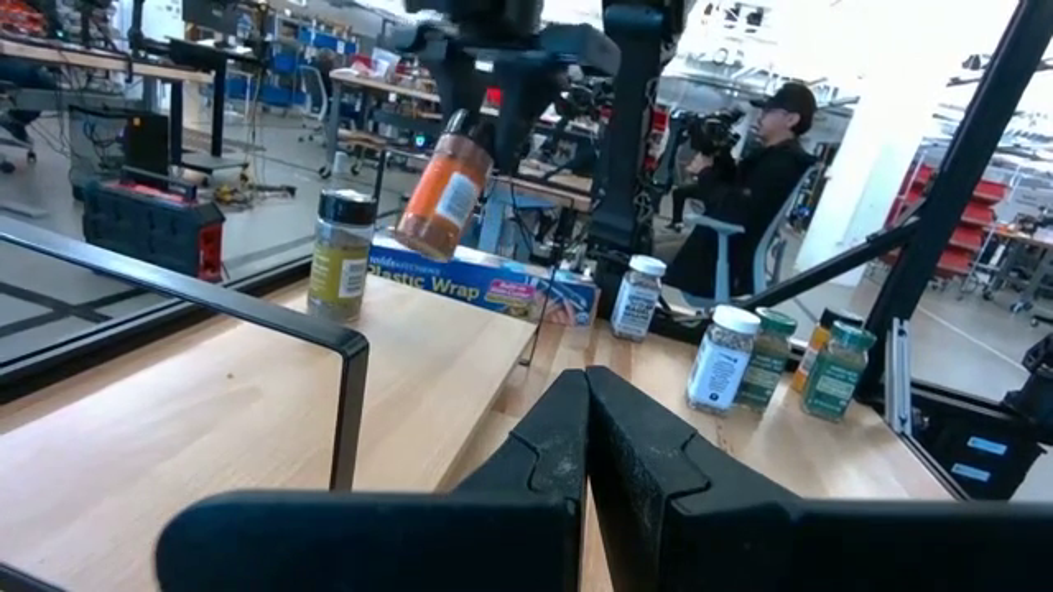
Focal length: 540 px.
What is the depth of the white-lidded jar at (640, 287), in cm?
70.1
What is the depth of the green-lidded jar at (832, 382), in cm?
61.8
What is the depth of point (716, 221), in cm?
204.3
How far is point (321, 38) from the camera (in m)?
3.84
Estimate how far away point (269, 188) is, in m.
3.36
